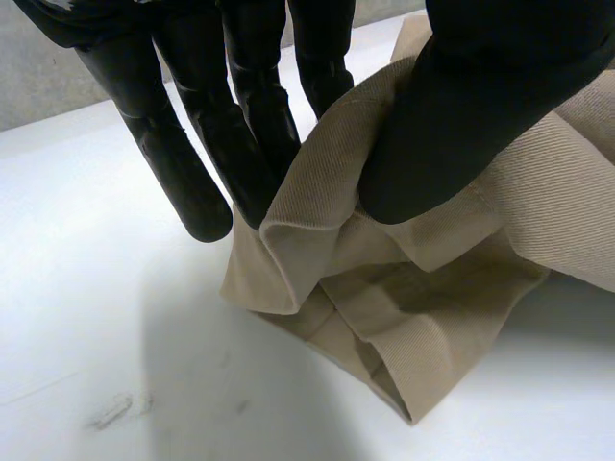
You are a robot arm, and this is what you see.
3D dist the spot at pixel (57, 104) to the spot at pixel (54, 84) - 2.9 cm.
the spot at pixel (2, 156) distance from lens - 46.5 cm.
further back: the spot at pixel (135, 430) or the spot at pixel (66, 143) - The spot at pixel (66, 143).
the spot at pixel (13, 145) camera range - 49.2 cm.
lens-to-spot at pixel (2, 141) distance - 51.6 cm.
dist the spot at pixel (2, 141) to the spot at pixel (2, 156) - 7.2 cm.
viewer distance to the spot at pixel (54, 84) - 55.5 cm.
